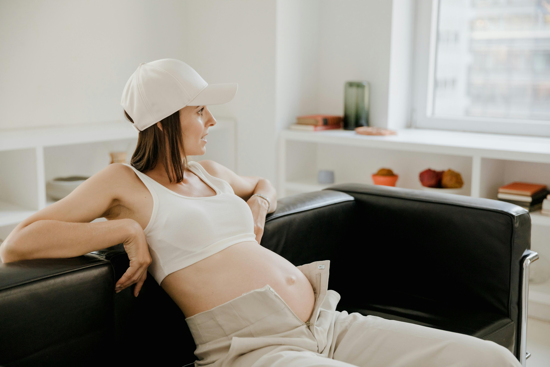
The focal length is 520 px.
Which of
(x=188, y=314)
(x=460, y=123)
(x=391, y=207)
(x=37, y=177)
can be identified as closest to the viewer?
(x=188, y=314)

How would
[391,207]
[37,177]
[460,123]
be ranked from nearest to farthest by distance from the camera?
[391,207] < [37,177] < [460,123]

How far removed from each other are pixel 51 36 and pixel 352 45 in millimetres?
1745

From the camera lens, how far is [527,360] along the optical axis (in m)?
2.12

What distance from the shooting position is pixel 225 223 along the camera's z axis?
1398 millimetres

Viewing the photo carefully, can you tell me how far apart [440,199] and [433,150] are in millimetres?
915

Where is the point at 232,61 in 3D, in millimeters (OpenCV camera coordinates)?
(-273, -784, 3348)

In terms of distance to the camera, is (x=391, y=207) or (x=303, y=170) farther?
(x=303, y=170)

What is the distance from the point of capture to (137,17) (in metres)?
3.18

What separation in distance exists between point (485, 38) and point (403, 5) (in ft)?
1.69

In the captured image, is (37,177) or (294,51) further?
(294,51)

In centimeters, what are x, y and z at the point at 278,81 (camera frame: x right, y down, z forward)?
(2, -62, 317)

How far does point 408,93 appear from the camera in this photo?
10.9 ft

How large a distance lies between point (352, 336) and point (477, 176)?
1.52 m

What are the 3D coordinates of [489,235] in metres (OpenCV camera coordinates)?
(0.69, 0.17, 1.68)

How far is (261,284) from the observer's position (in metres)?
1.32

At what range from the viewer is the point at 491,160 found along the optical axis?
2625 millimetres

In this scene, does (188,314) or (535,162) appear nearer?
(188,314)

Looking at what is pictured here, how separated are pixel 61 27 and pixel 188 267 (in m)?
2.08

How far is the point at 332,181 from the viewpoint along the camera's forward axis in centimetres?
328

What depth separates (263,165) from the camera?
3.30 metres

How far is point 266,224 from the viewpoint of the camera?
5.38ft

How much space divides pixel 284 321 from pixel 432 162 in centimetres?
209
